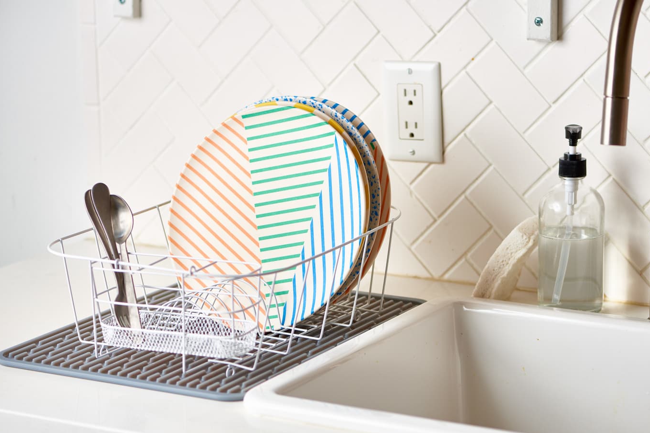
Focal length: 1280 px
Input: size check: the white outlet cover plate at pixel (429, 111) or the glass soap dispenser bottle, which wins?
Output: The bigger one is the glass soap dispenser bottle.
Input: What does the white outlet cover plate at pixel (429, 111) measure across?
Output: It measures about 0.07m.
Input: The glass soap dispenser bottle — depth?
Output: Depth: 1.37m.
Input: quick check: the white outlet cover plate at pixel (429, 111) or the gray drying mat at pixel (197, 367) closer to cam?
Output: Pretty sure it's the gray drying mat.
